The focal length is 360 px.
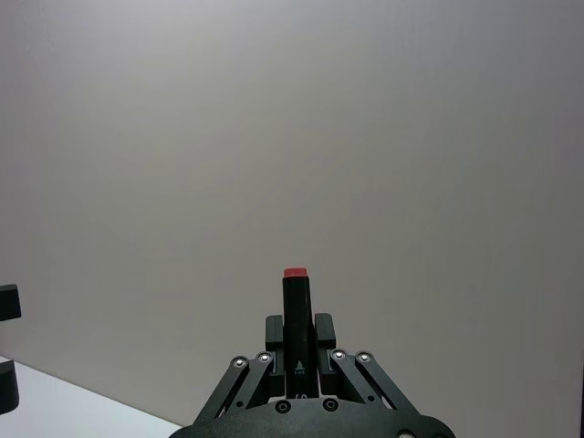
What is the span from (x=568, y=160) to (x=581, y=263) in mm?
91

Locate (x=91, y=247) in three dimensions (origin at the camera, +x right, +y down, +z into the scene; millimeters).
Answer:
(-330, 47, 596)

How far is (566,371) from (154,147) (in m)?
0.550

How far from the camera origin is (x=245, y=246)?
1.536ft

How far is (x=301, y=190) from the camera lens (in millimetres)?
430

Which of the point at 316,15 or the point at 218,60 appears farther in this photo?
the point at 218,60

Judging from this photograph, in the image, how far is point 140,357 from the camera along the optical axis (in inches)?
21.97

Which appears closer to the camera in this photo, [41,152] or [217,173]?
[217,173]

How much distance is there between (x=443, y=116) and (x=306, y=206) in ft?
0.577

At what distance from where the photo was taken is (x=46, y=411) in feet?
1.765

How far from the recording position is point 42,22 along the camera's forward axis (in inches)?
24.91

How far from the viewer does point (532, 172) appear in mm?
325

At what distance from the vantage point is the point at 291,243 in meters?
0.439

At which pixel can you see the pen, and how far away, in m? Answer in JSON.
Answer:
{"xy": [297, 311], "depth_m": 0.154}

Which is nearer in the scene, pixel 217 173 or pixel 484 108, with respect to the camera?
pixel 484 108

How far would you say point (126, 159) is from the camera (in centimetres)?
55.3

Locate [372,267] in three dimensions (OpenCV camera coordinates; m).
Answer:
(0.092, 0.053, 0.395)

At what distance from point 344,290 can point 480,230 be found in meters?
0.155
